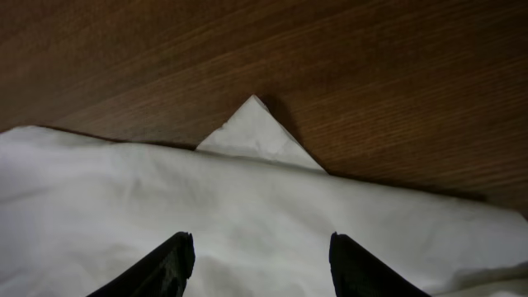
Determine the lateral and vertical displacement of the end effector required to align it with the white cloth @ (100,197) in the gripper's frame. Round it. 13 cm to the left and 6 cm down.
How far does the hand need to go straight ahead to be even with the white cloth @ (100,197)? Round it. 11 cm.
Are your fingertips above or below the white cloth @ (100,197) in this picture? Below.
